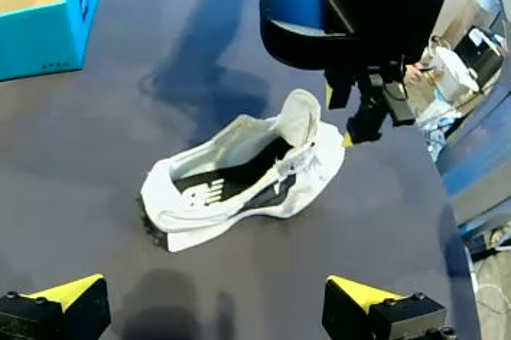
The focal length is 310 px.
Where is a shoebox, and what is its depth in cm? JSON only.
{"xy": [16, 20], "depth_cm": 34.4}
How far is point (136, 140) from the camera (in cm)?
42.0
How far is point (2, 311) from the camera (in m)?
0.060
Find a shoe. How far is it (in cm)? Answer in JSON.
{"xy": [286, 159], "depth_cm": 31.9}
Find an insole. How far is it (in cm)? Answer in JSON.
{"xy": [207, 188], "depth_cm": 35.5}
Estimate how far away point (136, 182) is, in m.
0.389
